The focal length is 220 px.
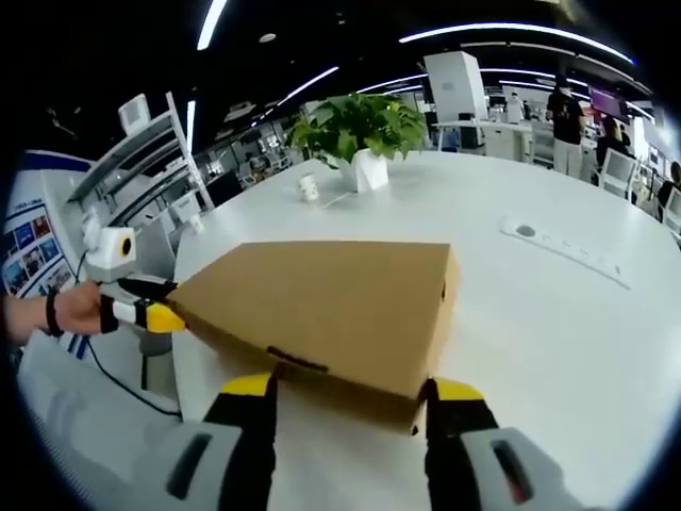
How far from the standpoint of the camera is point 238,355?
0.453 ft

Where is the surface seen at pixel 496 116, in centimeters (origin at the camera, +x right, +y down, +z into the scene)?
(311.1, -331.5, 310.9)

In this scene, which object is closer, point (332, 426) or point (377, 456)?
point (377, 456)

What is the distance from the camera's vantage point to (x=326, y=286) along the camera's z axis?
14.0cm

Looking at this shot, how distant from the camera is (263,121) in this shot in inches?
183.28

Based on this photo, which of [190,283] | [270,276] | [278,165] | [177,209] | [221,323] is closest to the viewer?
[221,323]

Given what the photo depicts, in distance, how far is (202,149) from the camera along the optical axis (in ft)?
13.942

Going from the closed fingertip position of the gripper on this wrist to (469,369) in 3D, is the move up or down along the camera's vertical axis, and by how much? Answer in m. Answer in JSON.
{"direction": "down", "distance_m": 0.039}

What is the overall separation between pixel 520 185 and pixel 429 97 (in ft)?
17.393

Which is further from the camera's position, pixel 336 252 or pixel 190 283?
pixel 190 283

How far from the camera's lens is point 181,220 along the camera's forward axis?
5.210 ft

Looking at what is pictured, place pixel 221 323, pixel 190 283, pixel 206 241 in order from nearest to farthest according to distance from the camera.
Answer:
pixel 221 323
pixel 190 283
pixel 206 241

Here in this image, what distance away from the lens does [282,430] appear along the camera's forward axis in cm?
17.7

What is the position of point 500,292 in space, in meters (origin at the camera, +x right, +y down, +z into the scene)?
(0.191, 0.025, 0.236)

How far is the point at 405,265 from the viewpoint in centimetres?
14.0

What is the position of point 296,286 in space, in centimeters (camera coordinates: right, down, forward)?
(-3.6, 1.0, 15.0)

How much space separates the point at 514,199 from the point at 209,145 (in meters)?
6.444

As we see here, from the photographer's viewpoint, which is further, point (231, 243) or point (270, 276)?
point (231, 243)

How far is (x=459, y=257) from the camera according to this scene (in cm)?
30.8

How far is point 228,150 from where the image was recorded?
4.619 metres

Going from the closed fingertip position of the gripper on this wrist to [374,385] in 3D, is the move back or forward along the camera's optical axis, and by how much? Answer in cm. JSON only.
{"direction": "back", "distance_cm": 4.8}

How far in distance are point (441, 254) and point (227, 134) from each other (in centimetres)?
646.0

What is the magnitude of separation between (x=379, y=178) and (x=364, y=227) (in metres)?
0.244

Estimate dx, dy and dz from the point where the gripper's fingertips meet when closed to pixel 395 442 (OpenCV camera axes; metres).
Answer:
(0.027, 0.089, 0.020)

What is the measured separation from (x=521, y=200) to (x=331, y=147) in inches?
19.49

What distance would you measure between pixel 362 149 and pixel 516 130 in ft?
8.944

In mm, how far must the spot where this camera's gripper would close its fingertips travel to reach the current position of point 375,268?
60
